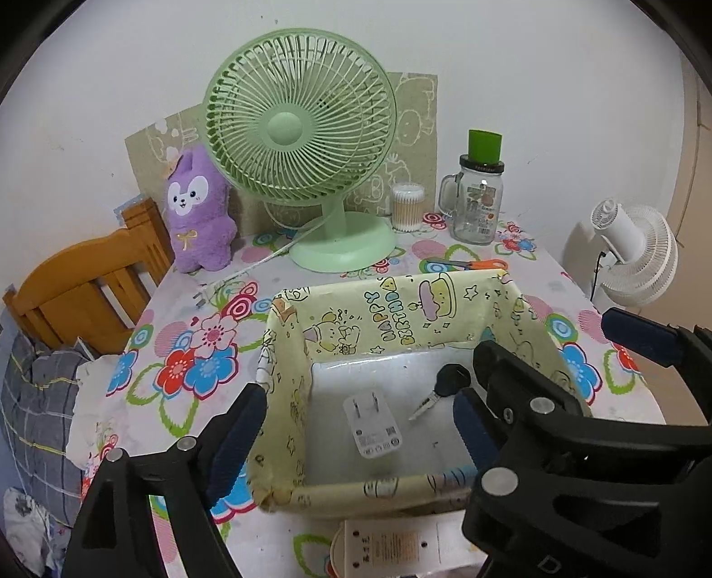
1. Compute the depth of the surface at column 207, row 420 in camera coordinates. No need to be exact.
about 23 cm
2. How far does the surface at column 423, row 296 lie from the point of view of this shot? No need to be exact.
about 22 cm
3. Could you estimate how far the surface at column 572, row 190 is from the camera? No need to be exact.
about 53 cm
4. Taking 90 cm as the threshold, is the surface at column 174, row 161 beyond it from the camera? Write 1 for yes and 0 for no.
0
